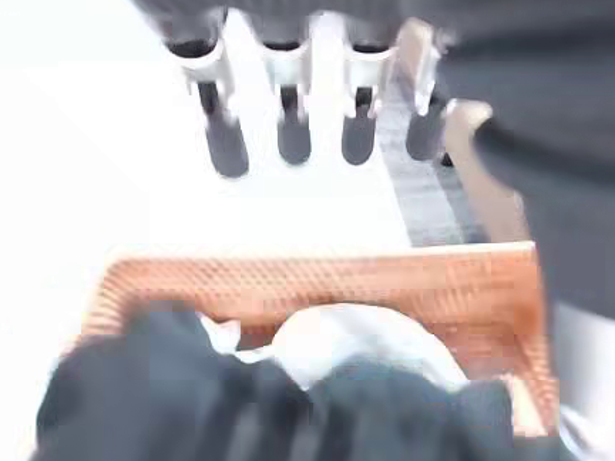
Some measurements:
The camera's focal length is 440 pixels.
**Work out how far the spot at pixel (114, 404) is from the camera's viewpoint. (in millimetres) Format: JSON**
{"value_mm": 160}

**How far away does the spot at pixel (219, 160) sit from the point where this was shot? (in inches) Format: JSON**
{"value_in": 6.9}

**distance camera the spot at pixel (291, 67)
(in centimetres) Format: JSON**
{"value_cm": 15.7}

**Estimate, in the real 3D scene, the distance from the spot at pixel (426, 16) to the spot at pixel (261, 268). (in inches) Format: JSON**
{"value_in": 11.6}

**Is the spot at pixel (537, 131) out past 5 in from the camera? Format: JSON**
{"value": false}

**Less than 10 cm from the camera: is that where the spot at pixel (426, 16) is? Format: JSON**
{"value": true}

